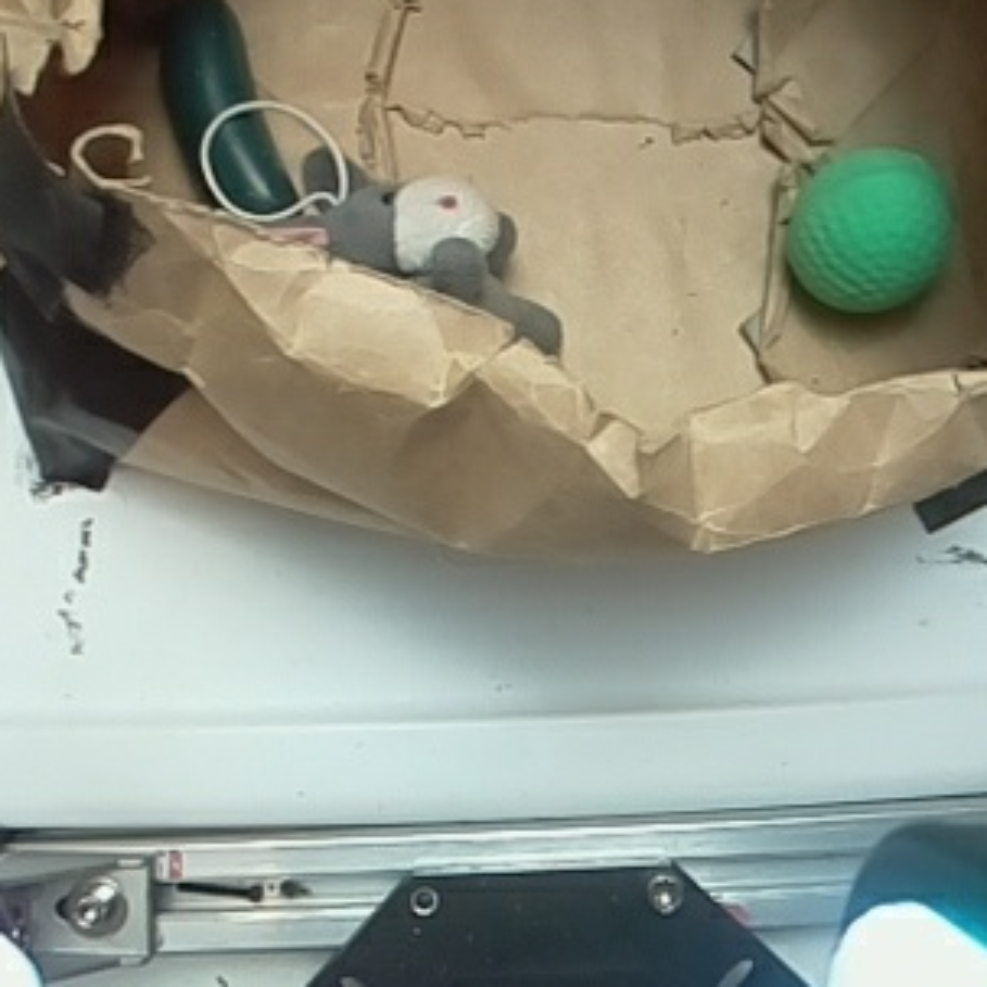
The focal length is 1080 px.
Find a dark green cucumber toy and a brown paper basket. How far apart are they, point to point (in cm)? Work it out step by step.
Dark green cucumber toy: at (219, 102), depth ≈ 27.8 cm
Brown paper basket: at (776, 460), depth ≈ 19.0 cm
Difference across the image ≈ 15.2 cm
Depth difference = 27.8 - 19.0 = 8.8 cm
Total distance = √(difference across the image² + depth difference²) = √(15.2² + 8.8²) = 17.6 cm
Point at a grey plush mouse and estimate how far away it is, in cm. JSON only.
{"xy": [421, 232], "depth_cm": 25.3}
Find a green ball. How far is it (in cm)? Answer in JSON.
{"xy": [868, 226], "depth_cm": 27.0}
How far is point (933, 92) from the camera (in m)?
0.29
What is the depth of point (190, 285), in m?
0.20
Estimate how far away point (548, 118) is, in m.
0.30
